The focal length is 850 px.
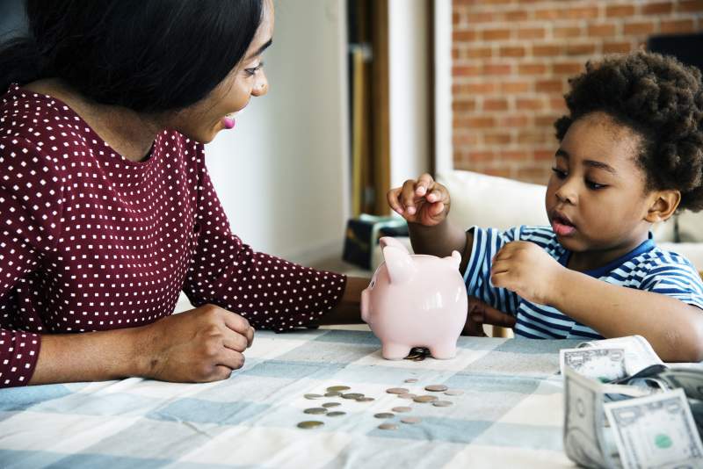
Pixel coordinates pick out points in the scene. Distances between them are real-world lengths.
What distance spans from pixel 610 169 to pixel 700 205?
22 centimetres

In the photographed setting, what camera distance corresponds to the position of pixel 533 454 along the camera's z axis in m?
0.72

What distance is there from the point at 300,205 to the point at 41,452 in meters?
4.30

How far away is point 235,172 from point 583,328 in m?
3.11

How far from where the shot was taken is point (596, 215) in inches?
50.5

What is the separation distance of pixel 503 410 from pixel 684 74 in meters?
0.77

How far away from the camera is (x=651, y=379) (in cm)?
80

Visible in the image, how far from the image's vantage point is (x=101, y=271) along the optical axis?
3.46 feet

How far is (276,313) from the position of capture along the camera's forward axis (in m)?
1.28

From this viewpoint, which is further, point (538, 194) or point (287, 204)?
point (287, 204)

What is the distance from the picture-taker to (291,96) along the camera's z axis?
4.83 metres

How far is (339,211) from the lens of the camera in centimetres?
563

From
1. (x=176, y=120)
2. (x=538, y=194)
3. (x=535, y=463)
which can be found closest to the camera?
(x=535, y=463)

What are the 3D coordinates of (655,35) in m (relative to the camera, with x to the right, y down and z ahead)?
(1.76, -1.15, 4.93)

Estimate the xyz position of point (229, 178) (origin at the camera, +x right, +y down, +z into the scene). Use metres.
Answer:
(-0.59, -0.27, 4.14)

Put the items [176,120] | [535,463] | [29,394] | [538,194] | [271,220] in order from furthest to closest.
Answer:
1. [271,220]
2. [538,194]
3. [176,120]
4. [29,394]
5. [535,463]

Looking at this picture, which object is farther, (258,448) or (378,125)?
(378,125)

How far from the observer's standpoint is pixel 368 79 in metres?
5.66

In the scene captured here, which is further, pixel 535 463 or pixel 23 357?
pixel 23 357

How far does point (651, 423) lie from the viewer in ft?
2.26

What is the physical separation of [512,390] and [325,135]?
178 inches

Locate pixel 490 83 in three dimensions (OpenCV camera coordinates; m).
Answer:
(0.87, -0.94, 5.29)

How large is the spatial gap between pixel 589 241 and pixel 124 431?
799 millimetres
